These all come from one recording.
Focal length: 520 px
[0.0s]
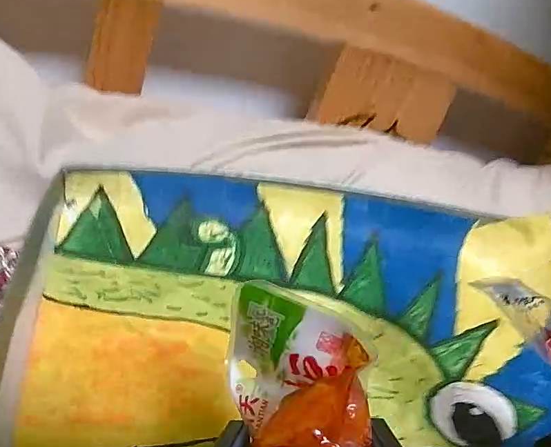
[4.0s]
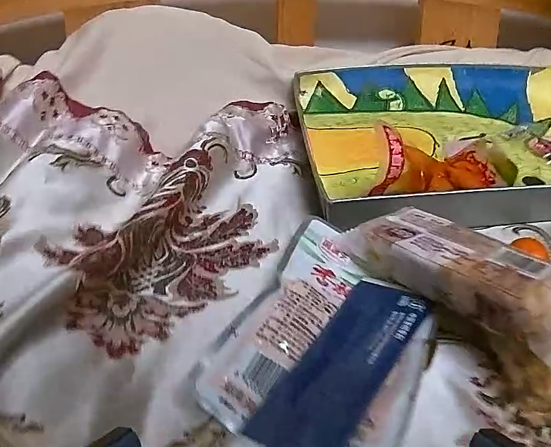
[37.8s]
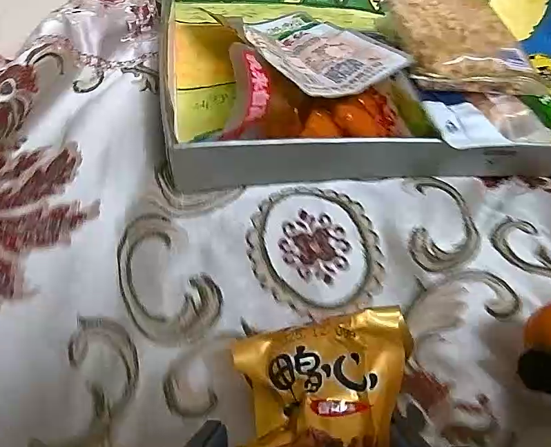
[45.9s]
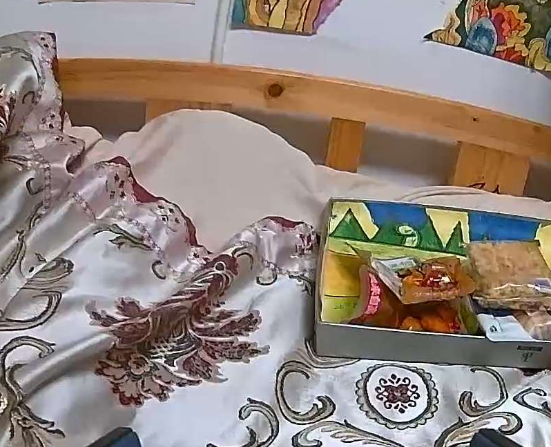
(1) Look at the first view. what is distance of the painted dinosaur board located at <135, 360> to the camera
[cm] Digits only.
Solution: 23.6
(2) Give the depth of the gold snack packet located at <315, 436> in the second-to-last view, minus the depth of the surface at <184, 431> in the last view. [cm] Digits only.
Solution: -16.2
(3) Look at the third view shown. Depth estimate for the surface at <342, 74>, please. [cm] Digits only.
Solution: 27.7
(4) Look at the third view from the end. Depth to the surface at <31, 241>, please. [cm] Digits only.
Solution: 26.2
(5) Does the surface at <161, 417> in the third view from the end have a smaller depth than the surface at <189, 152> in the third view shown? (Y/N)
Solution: Y
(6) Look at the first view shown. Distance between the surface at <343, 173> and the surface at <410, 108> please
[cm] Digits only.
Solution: 13.8
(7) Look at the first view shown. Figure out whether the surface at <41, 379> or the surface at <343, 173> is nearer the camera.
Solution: surface at <41, 379>
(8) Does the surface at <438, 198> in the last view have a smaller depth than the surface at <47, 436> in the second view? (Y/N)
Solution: N
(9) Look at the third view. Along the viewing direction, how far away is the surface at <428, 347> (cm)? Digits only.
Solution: 20.5
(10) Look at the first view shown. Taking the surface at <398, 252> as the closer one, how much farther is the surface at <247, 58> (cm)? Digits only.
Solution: 7.9
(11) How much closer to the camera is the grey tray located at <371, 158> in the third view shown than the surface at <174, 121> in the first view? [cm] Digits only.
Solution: 7.6
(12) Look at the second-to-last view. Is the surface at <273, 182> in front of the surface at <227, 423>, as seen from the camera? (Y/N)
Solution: N
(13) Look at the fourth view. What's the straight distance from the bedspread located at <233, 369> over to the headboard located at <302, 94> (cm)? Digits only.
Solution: 44.1
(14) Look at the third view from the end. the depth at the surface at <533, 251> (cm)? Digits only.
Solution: 28.4
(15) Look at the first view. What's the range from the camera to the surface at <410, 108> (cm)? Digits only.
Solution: 43.9
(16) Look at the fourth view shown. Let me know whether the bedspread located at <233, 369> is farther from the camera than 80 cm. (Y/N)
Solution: N
